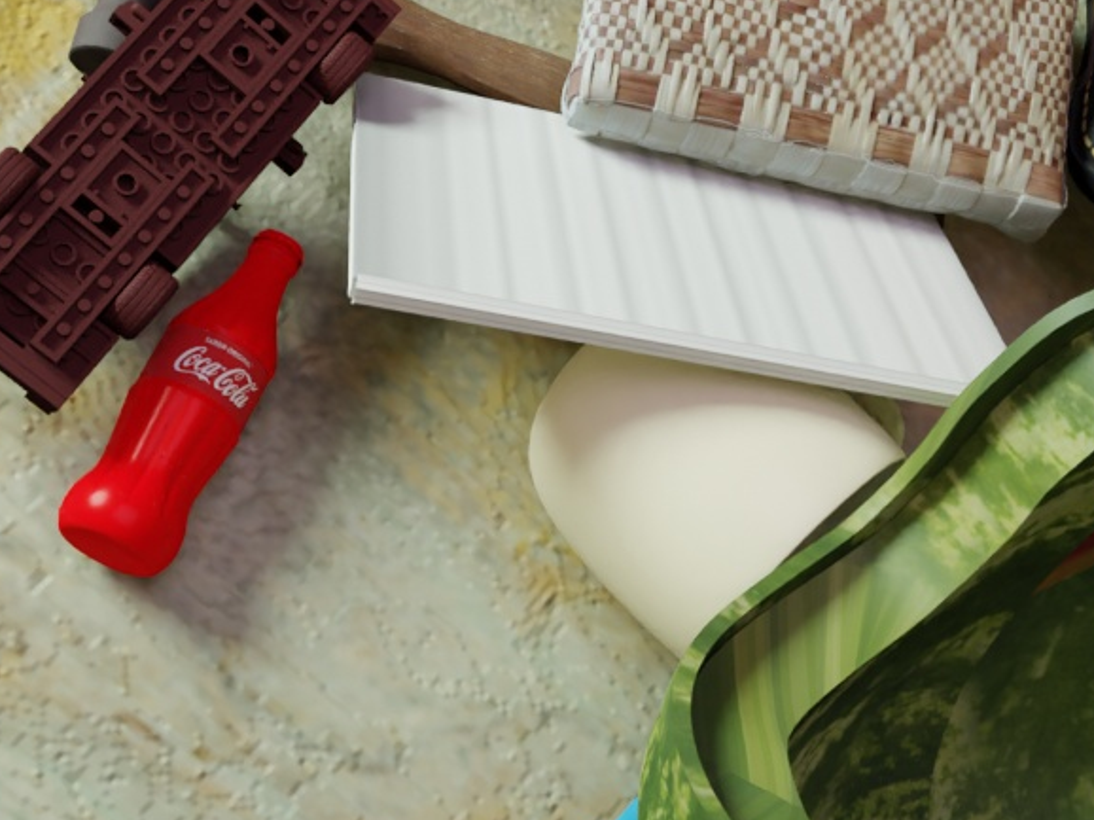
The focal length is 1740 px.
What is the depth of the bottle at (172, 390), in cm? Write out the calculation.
Opposite edges: (278, 233), (100, 564)
True span ≈ 11.8 cm
Span in pixels = √((278 - 100)² + (564 - 233)²) = 376 px
Depth = focal length × true span / span in pixels = 1740 × 11.8 / 376 = 54.6 cm
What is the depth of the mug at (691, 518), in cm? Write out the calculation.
Opposite edges: (615, 599), (849, 394)
True span ≈ 10.1 cm
Span in pixels = √((849 - 615)² + (599 - 394)²) = 311 px
Depth = focal length × true span / span in pixels = 1740 × 10.1 / 311 = 56.5 cm
